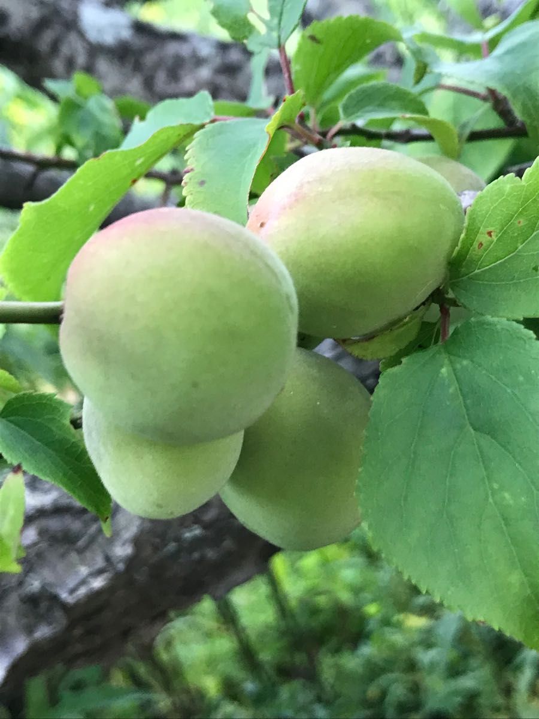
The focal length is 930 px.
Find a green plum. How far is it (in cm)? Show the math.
Pixel: (178, 324)
Endpoints: (75, 257), (279, 389)
Size in pixels = √((279 − 75)² + (389 − 257)²) = 243 px
Actual size ≈ 3.7 cm
Depth = focal length × actual size / size in pixels = 930 × 3.7 / 243 = 14.2 cm
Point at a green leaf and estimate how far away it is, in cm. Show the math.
Pixel: (230, 161)
Endpoints: (191, 208), (297, 92)
Size in pixels = √((297 − 191)² + (208 − 92)²) = 157 px
Actual size ≈ 3.2 cm
Depth = focal length × actual size / size in pixels = 930 × 3.2 / 157 = 19.0 cm
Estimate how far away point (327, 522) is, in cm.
18.8
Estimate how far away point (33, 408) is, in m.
0.189
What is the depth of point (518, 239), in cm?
17.0
